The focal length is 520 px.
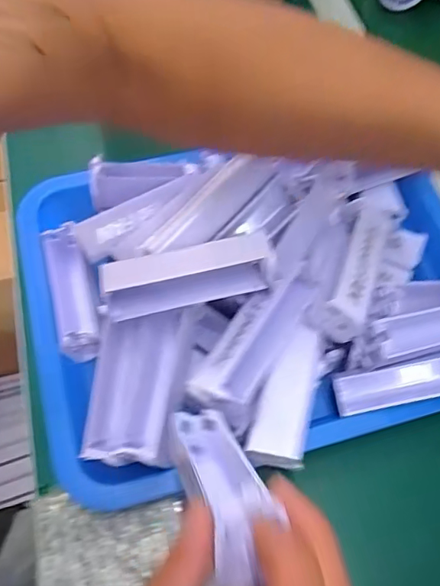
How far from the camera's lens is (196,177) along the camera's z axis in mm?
380

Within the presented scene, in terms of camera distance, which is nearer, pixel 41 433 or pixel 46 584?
pixel 46 584

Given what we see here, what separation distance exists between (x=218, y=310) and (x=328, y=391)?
0.10 meters

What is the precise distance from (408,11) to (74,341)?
567 mm

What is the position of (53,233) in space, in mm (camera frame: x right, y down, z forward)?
(-124, -44, 404)

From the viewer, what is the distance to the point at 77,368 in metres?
0.38

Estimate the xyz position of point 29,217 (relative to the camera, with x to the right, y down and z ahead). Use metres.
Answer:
(-0.143, -0.056, 0.406)

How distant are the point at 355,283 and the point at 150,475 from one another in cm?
17.3

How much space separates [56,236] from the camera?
0.41 metres

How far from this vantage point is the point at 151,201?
15.07 inches

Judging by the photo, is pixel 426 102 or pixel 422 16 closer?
pixel 426 102

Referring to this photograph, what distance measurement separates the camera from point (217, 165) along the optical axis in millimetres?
370

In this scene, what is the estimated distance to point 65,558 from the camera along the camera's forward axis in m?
0.32

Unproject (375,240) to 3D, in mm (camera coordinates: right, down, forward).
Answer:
(108, -35, 357)

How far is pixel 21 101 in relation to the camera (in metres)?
0.24

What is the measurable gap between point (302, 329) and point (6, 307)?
667 mm

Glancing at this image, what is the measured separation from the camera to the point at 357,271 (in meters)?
0.33

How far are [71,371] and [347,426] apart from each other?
0.642ft

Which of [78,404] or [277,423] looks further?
[78,404]

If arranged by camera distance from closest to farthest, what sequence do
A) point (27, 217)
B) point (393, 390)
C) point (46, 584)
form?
point (46, 584)
point (393, 390)
point (27, 217)

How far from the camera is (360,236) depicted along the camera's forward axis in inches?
13.41

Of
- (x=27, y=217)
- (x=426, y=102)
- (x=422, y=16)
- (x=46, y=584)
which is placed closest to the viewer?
(x=426, y=102)

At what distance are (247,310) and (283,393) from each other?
0.184ft
